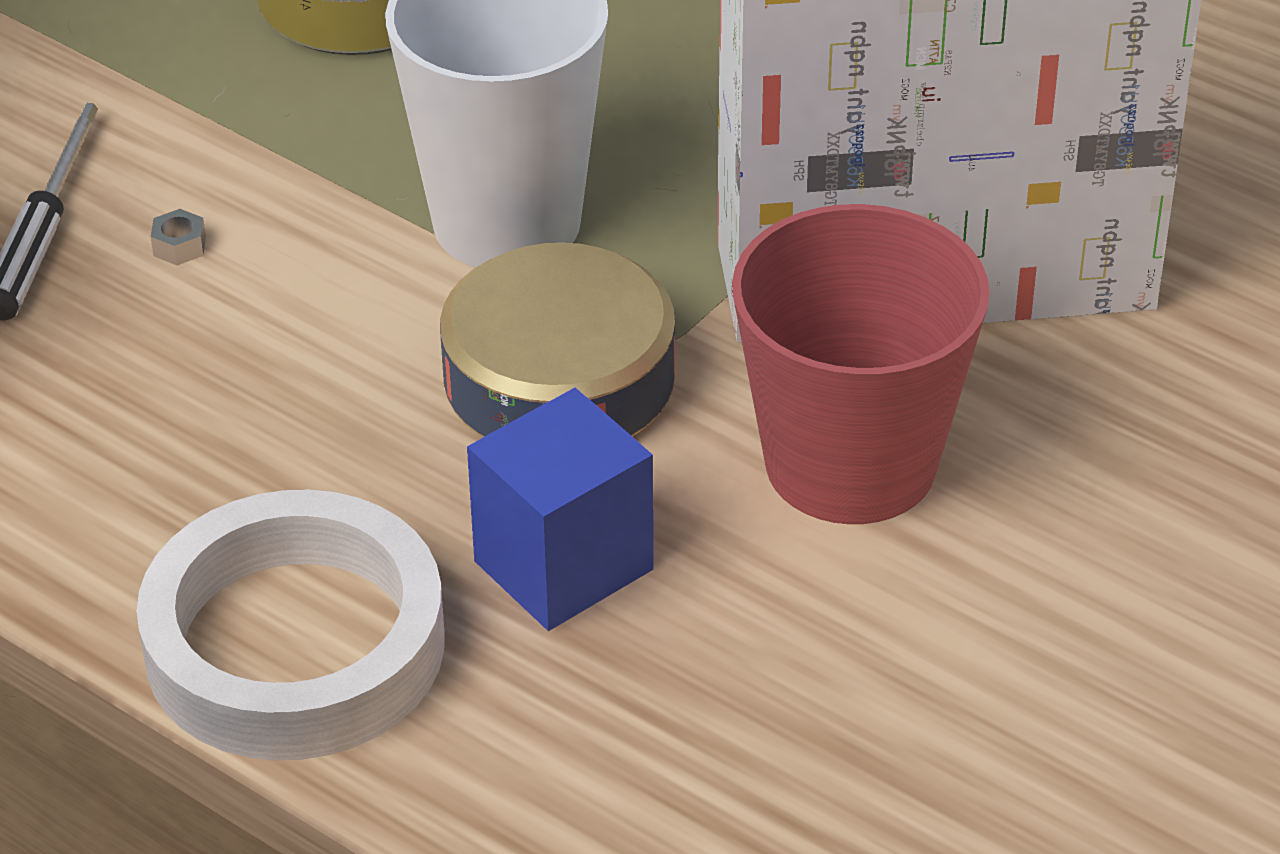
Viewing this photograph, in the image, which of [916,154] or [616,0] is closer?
[916,154]

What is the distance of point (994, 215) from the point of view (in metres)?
1.13

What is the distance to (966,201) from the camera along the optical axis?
112.8 centimetres

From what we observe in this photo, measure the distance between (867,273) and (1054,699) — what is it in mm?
169

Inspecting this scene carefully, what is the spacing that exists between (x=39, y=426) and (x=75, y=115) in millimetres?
182

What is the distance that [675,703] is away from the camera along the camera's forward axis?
1038mm

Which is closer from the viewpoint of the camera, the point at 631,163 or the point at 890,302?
the point at 890,302

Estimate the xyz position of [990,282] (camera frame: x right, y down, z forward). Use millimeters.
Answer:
(130, -54, 1157)

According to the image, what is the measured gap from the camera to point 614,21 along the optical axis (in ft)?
4.30

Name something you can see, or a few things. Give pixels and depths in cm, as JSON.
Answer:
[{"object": "block", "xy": [561, 508], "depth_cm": 102.7}]

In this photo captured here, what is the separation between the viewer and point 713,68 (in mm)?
1286

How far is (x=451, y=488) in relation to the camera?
1.11 meters

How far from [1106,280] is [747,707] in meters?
0.24

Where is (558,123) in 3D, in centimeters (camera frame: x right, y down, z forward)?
(-3.0, -11.1, 114.4)

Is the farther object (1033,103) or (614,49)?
(614,49)

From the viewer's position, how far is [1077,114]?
1106mm

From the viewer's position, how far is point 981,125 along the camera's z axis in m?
1.10

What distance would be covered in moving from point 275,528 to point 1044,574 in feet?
0.87
